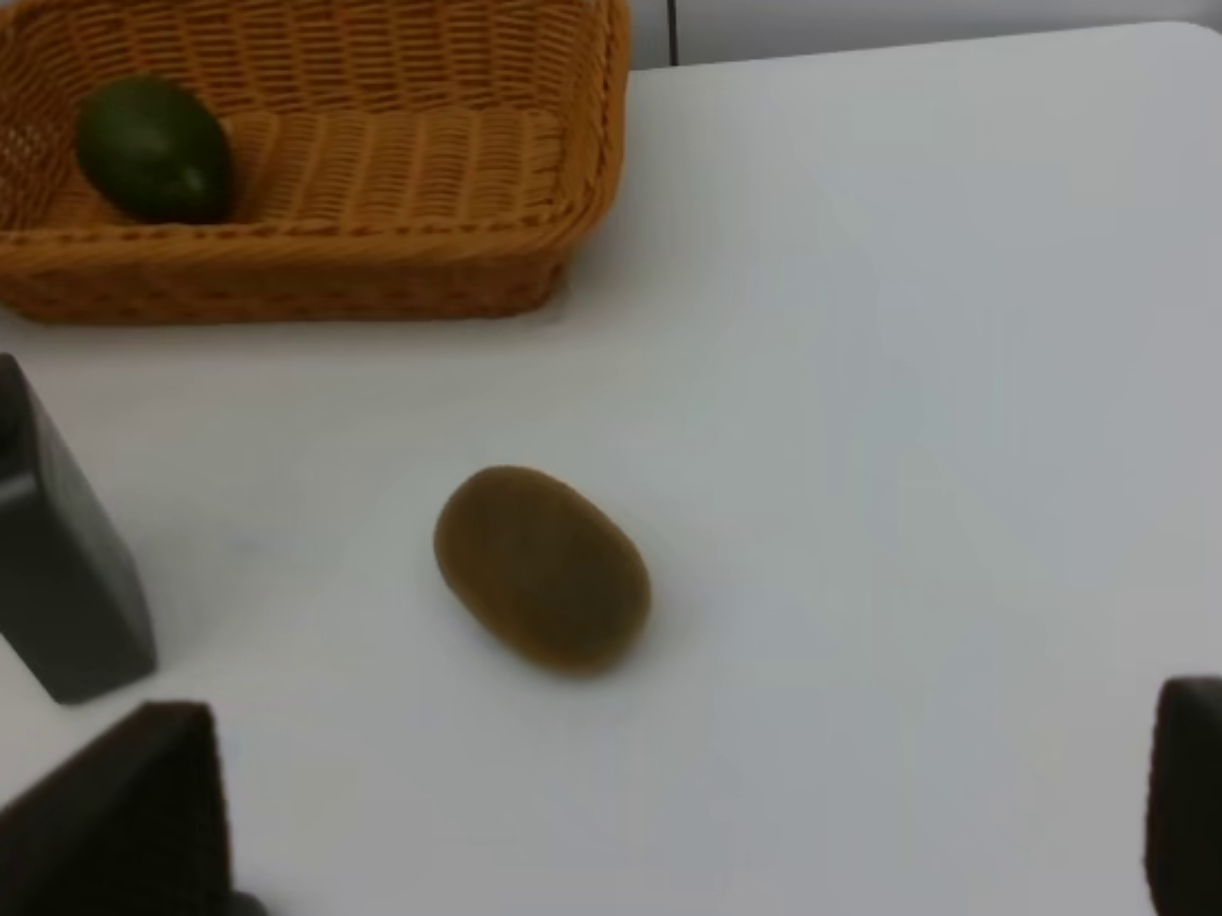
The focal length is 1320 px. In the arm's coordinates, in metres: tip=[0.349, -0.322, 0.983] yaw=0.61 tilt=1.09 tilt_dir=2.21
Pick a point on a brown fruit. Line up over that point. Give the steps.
Brown fruit: at (544, 569)
Spot straight below the gripper: below the picture
Gap right in the picture ≈ -0.046 m
Gap up in the picture ≈ 0.184 m
Picture right, in the arm's axes = (cos(yaw), sin(yaw)) = (cos(0.61), sin(0.61)) = (0.820, 0.573)
Picture up, in the arm's axes = (-sin(yaw), cos(yaw)) = (-0.573, 0.820)
Move = gap right * picture right + gap up * picture up = -0.046 * (0.820, 0.573) + 0.184 * (-0.573, 0.820) = (-0.143, 0.125) m
New position = tip + move = (0.349, -0.322) + (-0.143, 0.125) = (0.206, -0.197) m
Distance to move = sqrt((-0.143)^2 + 0.125^2) = 0.190 m
Lined up to begin with (within 0.02 m)? 0.190 >= 0.02, so no
